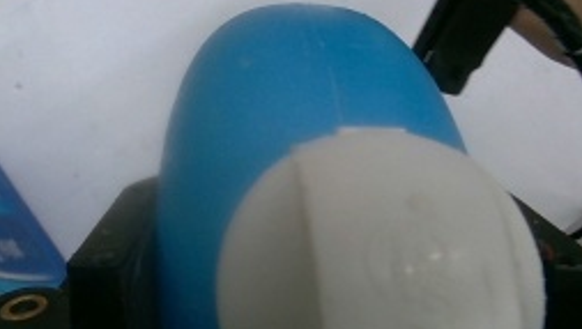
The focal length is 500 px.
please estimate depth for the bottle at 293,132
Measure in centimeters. 7.2
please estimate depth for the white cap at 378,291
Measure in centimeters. 5.4
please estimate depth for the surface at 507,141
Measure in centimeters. 51.7
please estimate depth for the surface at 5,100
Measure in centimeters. 45.6
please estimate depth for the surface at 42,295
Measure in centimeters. 6.8
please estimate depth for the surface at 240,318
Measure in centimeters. 6.0
